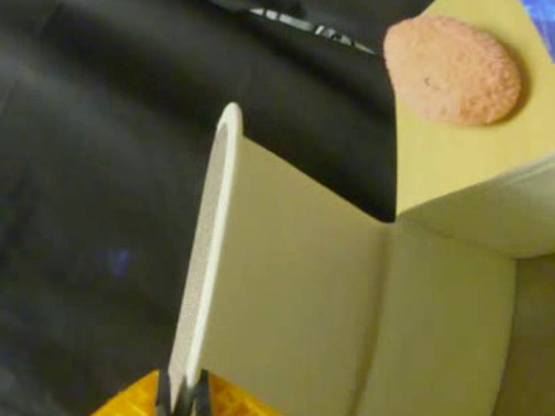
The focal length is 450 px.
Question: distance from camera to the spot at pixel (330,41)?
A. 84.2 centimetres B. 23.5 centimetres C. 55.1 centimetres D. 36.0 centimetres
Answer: A

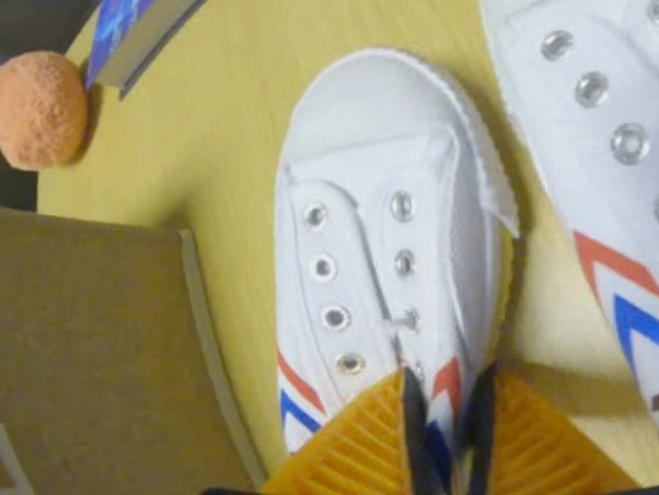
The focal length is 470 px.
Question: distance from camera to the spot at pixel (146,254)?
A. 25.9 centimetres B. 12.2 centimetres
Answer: A

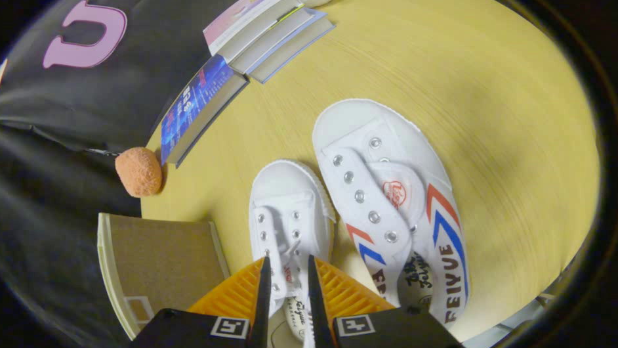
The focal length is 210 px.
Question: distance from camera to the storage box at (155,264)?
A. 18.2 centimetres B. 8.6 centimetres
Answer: A

